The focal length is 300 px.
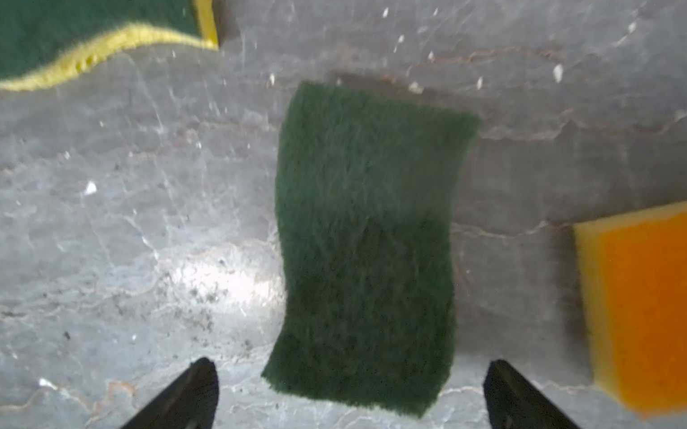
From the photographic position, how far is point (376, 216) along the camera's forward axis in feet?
0.387

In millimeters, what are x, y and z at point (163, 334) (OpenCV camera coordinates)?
(-83, 51, 146)

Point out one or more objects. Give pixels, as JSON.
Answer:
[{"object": "dark-green wavy-edged sponge", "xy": [365, 247]}]

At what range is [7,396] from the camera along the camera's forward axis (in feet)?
0.511

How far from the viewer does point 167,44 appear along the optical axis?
13.0 centimetres

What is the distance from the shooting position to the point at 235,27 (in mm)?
127

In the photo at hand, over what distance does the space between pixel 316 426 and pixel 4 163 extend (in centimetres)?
18.0

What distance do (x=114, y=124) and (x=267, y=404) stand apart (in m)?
0.137

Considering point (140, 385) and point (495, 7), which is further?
point (140, 385)

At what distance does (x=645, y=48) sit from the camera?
0.379 ft

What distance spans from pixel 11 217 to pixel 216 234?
0.311 ft

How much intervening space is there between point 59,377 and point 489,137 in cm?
22.4

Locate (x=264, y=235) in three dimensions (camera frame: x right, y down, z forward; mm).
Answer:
(-35, 9, 137)

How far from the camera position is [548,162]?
124 mm

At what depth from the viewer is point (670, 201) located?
0.402 feet

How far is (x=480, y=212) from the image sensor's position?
129 millimetres

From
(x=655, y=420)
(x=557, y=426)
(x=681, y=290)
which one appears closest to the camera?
(x=557, y=426)

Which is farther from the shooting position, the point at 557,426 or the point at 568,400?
the point at 568,400
